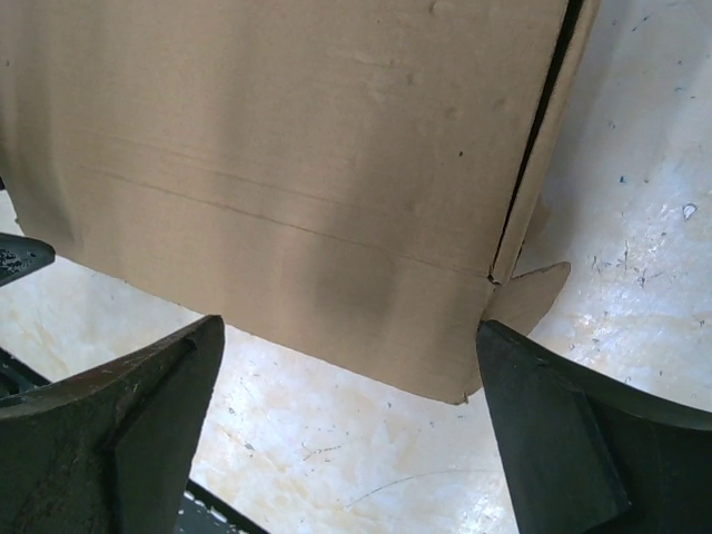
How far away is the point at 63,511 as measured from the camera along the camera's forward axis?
0.228 ft

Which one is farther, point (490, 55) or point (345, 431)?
point (345, 431)

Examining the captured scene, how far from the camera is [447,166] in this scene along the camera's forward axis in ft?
0.428

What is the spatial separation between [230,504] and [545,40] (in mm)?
347

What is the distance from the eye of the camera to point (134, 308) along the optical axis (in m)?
0.303

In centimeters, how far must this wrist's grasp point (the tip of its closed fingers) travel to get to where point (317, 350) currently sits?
2.9

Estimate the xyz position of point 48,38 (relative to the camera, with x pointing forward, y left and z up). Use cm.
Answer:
(18.2, 13.0, 9.8)

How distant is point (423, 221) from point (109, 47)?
14.4 cm

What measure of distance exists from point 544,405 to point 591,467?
2.0 cm

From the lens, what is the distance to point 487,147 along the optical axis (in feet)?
0.409

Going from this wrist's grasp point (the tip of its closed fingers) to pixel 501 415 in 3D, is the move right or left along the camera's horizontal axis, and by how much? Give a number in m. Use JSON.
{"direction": "right", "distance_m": 0.045}

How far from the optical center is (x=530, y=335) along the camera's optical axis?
0.202 metres

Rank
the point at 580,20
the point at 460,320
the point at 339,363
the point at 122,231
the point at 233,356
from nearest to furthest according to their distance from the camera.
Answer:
the point at 580,20, the point at 460,320, the point at 339,363, the point at 122,231, the point at 233,356

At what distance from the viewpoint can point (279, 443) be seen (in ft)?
0.934

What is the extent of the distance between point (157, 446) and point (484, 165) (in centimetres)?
11.3

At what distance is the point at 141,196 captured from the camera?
0.187 m

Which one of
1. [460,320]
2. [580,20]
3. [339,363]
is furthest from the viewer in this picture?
[339,363]

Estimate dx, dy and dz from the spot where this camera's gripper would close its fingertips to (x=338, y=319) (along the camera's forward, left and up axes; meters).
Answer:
(0.013, 0.003, 0.002)

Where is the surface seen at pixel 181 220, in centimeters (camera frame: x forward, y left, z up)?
(18.3, 7.3, 2.1)

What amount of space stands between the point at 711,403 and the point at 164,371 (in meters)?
0.212

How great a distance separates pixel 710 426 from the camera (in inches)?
2.37

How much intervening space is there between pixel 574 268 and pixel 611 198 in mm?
32

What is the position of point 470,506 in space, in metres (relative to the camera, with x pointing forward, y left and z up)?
(0.241, -0.064, -0.132)

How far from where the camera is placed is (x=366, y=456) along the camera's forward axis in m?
0.260

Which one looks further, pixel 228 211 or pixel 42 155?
pixel 42 155

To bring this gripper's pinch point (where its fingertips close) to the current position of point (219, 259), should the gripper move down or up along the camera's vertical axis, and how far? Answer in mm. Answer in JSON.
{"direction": "up", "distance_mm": 25}
